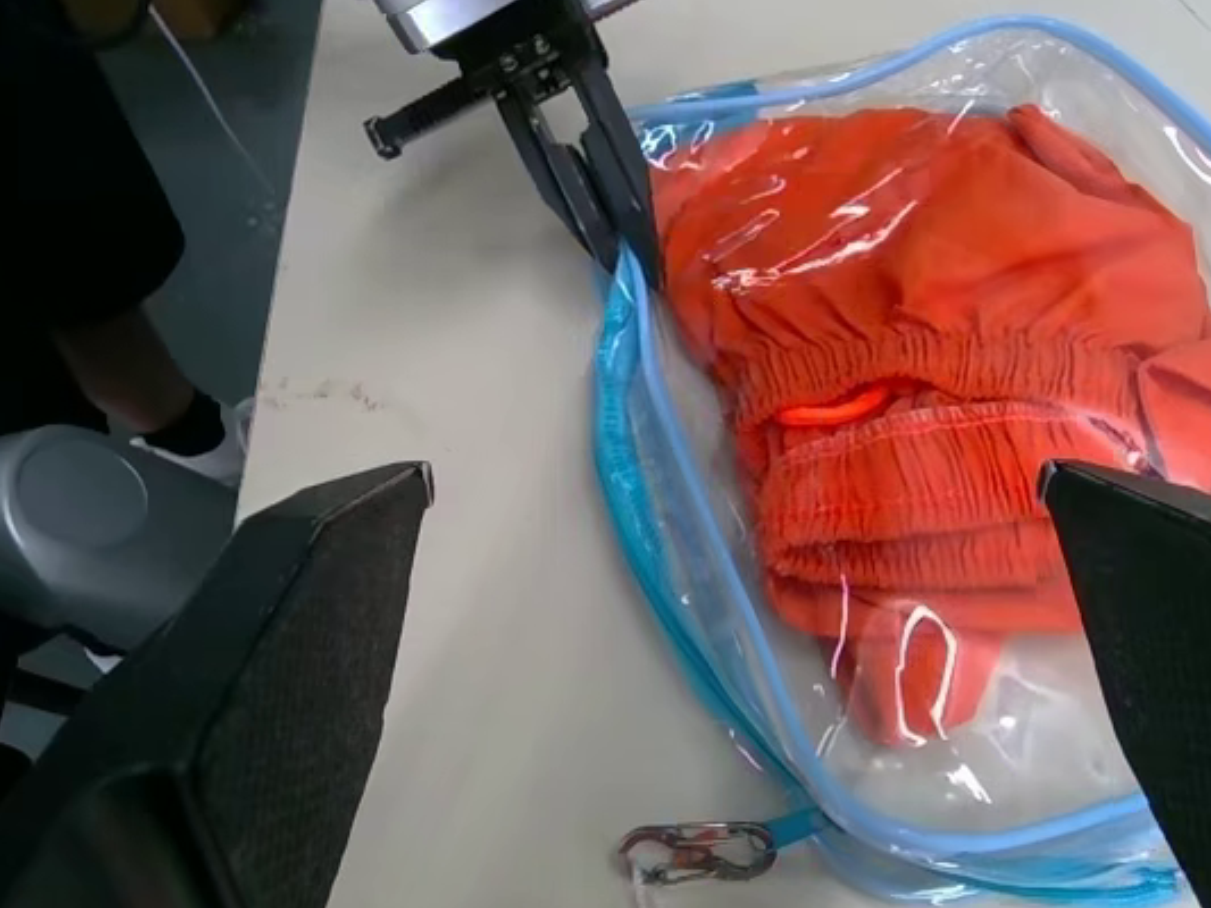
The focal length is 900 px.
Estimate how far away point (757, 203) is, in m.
0.282
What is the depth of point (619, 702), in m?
0.219
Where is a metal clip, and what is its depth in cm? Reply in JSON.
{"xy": [700, 850], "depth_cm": 19.8}
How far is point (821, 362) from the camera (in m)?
0.237
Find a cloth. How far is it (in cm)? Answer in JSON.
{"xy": [932, 305], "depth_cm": 23.7}
